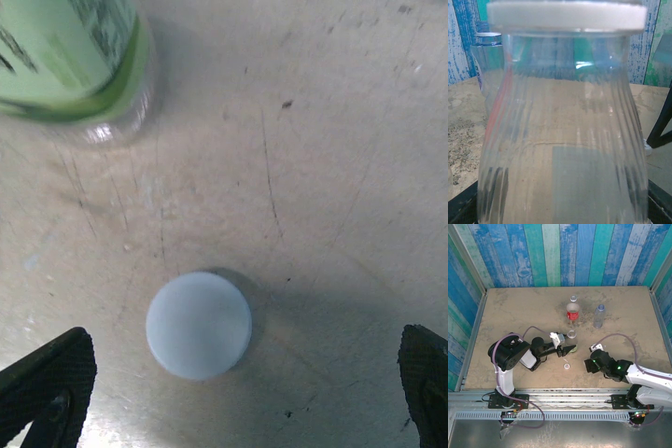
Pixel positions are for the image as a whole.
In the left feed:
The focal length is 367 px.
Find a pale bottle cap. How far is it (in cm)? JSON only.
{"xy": [200, 324], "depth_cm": 13.9}
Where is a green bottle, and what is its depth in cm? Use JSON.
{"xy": [44, 51], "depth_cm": 10.3}
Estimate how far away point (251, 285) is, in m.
0.15
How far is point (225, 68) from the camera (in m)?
0.17
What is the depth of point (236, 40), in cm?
17.9
